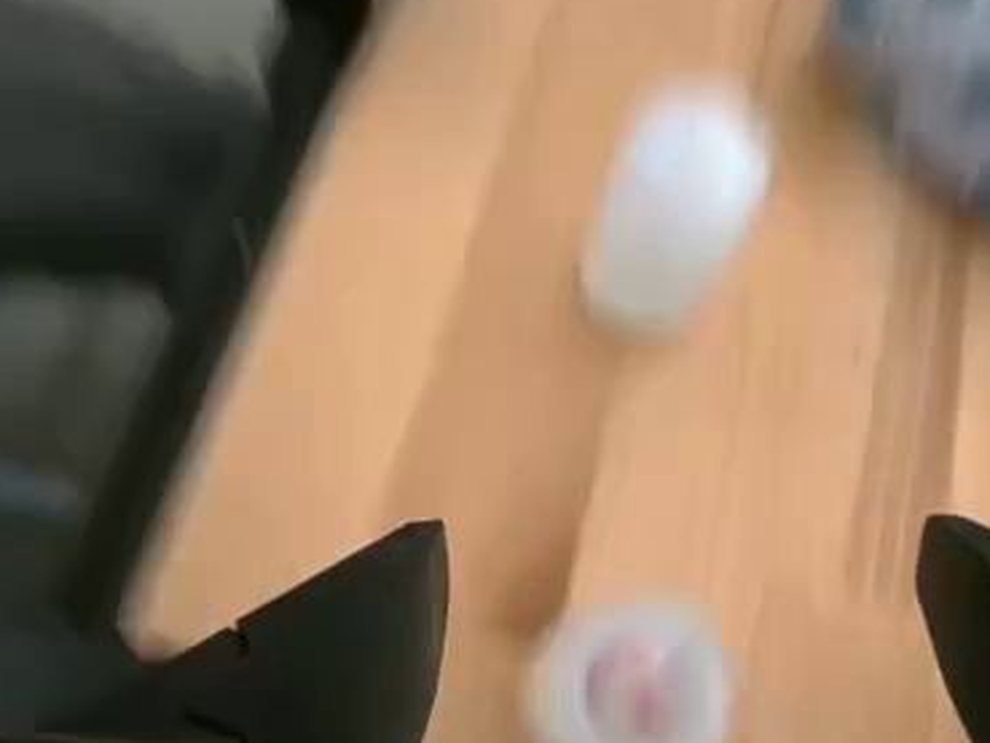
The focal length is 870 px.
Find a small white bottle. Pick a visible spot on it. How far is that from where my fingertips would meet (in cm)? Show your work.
Where the fingertips would meet: at (679, 552), depth: about 10.9 cm
Small white bottle: at (690, 181), depth: about 18.0 cm
Forward = object depth - fingertip depth = 18.0 - 10.9 = 7.1 cm
Right of the fingertips: about 0.9 cm
Down from the fingertips: about -6.5 cm
Distance = sqrt(forward^2 + right^2 + down^2) = sqrt(7.1^2 + 0.9^2 + (-6.5)^2) = 9.7 cm
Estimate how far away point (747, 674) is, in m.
0.208
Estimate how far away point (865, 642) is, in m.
0.214
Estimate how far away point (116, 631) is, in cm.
18.9
